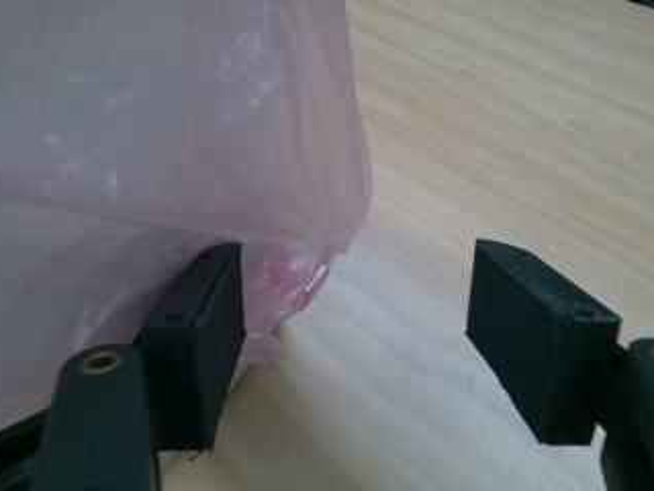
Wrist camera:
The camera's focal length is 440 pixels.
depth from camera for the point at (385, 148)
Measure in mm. I'd estimate 247 millimetres.
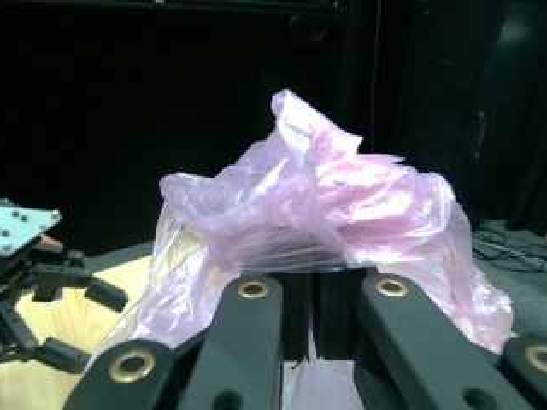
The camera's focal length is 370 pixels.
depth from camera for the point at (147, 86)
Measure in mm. I'd estimate 1183 millimetres.
